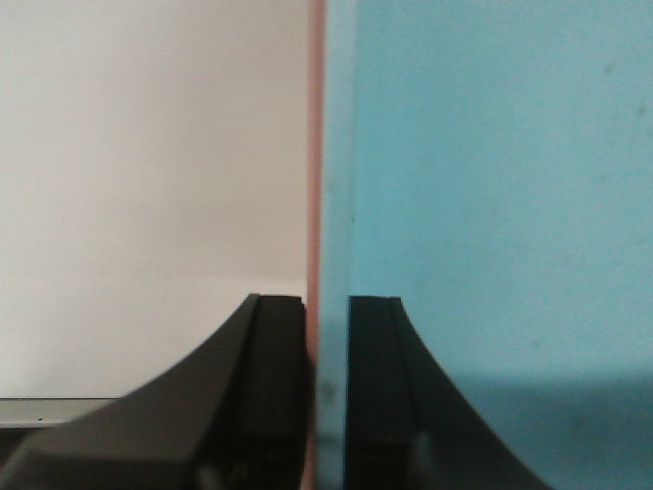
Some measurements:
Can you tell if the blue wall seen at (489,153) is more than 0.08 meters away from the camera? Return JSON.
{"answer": true}
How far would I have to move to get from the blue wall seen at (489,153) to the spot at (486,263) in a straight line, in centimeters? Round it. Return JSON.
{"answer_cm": 4}
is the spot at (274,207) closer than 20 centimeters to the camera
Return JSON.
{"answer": false}
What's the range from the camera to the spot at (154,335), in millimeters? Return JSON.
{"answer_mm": 287}
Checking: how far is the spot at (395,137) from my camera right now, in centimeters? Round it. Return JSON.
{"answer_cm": 20}
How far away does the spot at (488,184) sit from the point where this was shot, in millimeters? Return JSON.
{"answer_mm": 186}
